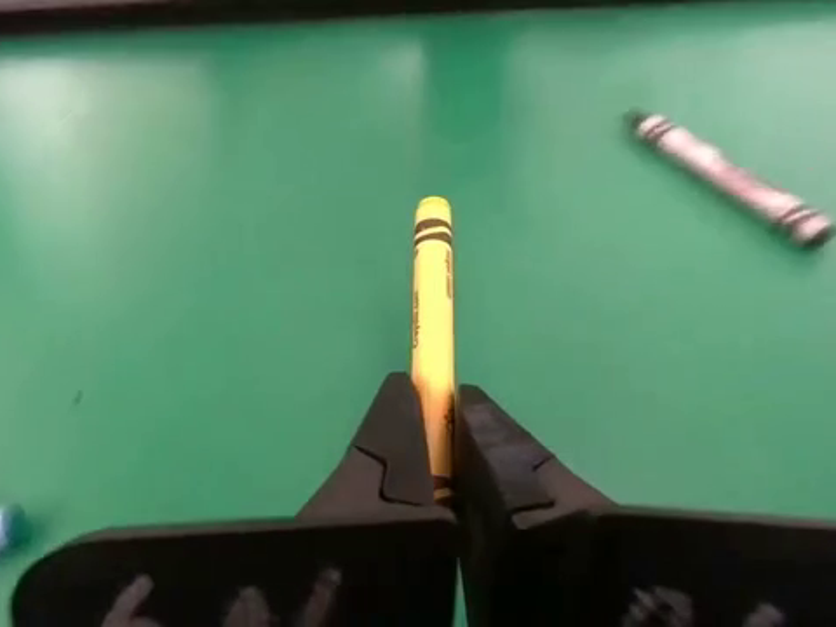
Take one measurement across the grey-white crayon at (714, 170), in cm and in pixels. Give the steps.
Real size ~ 8.8 cm
Opposite edges: (628, 117), (827, 239)
Apparent size = sqrt((827 - 628)**2 + (239 - 117)**2) = 233 px
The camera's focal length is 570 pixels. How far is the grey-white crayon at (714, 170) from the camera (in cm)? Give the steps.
Distance from the camera = focal length * real size / apparent size = 570 * 8.8 / 233 = 21.5 cm
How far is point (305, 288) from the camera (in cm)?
18.2
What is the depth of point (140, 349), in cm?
16.9
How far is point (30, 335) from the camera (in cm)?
17.4
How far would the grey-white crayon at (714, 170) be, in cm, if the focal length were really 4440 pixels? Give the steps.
Distance from the camera = focal length * real size / apparent size = 4440 * 8.8 / 233 = 167.7 cm
